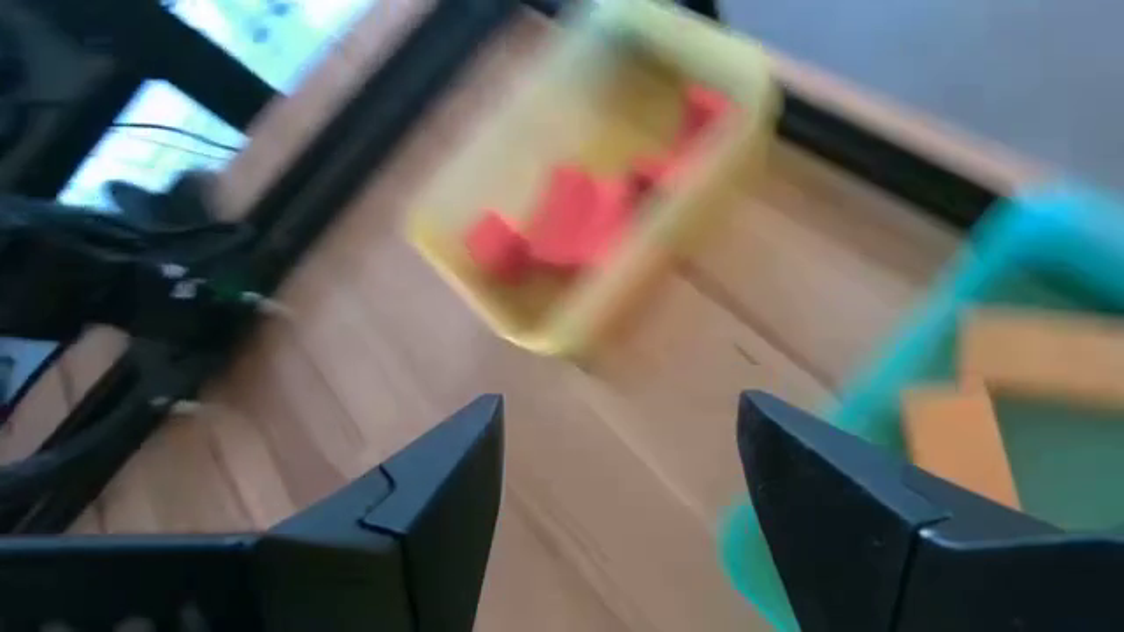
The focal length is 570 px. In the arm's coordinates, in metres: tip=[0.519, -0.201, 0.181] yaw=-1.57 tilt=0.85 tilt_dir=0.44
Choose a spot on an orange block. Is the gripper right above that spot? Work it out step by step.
Orange block: at (954, 439)
Spot straight below the gripper: (773, 495)
Error right in the image ≈ 0.073 m
Error up in the image ≈ 0.015 m
Image right, in the arm's axes = (cos(yaw), sin(yaw)) = (cos(-1.57), sin(-1.57)) = (0.001, -1.000)
Image up, in the arm's axes = (-sin(yaw), cos(yaw)) = (1.000, 0.001)
Move = error right × image right + error up × image up = 0.073 × (0.001, -1.000) + 0.015 × (1.000, 0.001) = (0.015, -0.073) m
Target = tip + move = (0.519, -0.201) + (0.015, -0.073) = (0.534, -0.274) m
Distance to move = √(0.015² + (-0.073)²) = 0.075 m
Lined up (within 0.02 m)? 0.075 ≥ 0.02, so no
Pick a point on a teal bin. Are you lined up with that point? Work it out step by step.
Teal bin: at (1040, 260)
Spot straight below the gripper: (773, 495)
Error right in the image ≈ 0.122 m
Error up in the image ≈ 0.089 m
Image right, in the arm's axes = (cos(yaw), sin(yaw)) = (cos(-1.57), sin(-1.57)) = (0.001, -1.000)
Image up, in the arm's axes = (-sin(yaw), cos(yaw)) = (1.000, 0.001)
Move = error right × image right + error up × image up = 0.122 × (0.001, -1.000) + 0.089 × (1.000, 0.001) = (0.089, -0.122) m
Target = tip + move = (0.519, -0.201) + (0.089, -0.122) = (0.608, -0.323) m
Distance to move = √(0.089² + (-0.122)²) = 0.151 m
Lined up (within 0.02 m)? 0.151 ≥ 0.02, so no
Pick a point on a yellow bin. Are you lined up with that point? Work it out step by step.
Yellow bin: at (590, 113)
Spot straight below the gripper: (773, 495)
Error right in the image ≈ -0.082 m
Error up in the image ≈ 0.243 m
Image right, in the arm's axes = (cos(yaw), sin(yaw)) = (cos(-1.57), sin(-1.57)) = (0.001, -1.000)
Image up, in the arm's axes = (-sin(yaw), cos(yaw)) = (1.000, 0.001)
Move = error right × image right + error up × image up = -0.082 × (0.001, -1.000) + 0.243 × (1.000, 0.001) = (0.243, 0.082) m
Target = tip + move = (0.519, -0.201) + (0.243, 0.082) = (0.762, -0.119) m
Distance to move = √(0.243² + 0.082²) = 0.256 m
Lined up (within 0.02 m)? 0.256 ≥ 0.02, so no
